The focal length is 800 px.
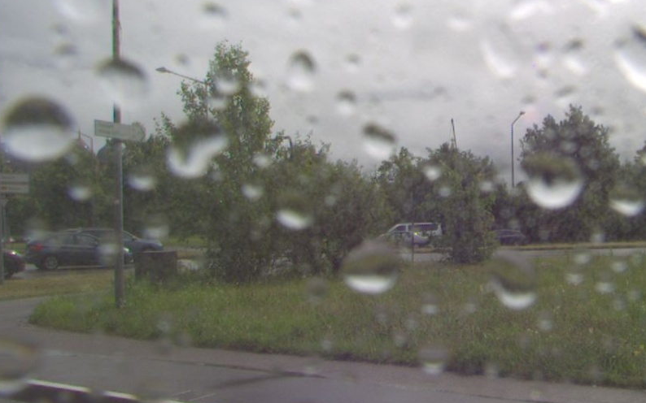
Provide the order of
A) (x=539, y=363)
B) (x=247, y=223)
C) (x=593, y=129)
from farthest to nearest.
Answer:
(x=593, y=129)
(x=247, y=223)
(x=539, y=363)

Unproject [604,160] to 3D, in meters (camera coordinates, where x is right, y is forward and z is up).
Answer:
(23.50, 64.46, 3.37)

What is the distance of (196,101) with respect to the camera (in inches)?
837

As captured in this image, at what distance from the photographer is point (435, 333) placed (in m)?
9.15

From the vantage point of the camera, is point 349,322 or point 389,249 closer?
point 349,322

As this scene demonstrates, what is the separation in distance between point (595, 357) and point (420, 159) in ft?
187

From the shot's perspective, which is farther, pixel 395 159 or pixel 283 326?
pixel 395 159

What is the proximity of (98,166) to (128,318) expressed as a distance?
6771 centimetres

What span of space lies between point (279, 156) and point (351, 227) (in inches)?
122

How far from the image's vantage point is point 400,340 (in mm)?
9046

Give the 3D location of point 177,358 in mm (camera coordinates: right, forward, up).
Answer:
(-1624, 9355, -1733)

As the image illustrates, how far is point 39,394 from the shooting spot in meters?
8.31

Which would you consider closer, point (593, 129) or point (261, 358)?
point (261, 358)

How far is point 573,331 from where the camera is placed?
8.05m

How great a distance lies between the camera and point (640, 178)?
75.7 meters

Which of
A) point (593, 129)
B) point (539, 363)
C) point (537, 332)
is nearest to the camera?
point (539, 363)

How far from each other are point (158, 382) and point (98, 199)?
229 ft

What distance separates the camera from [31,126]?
51464mm

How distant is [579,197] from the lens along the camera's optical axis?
232ft

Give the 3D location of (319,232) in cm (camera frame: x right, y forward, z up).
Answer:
(-6, 2003, -76)

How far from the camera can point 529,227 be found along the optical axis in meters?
68.0

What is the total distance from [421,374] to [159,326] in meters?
4.61

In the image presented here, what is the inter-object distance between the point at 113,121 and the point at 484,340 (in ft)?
25.4
